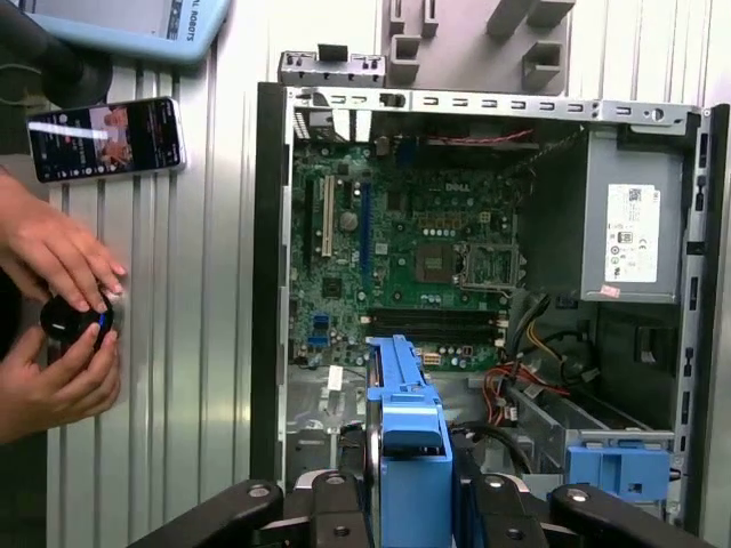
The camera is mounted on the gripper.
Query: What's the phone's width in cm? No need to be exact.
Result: 7 cm
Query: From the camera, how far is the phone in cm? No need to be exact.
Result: 49 cm
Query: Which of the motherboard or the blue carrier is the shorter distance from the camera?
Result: the blue carrier
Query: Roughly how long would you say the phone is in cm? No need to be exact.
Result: 17 cm
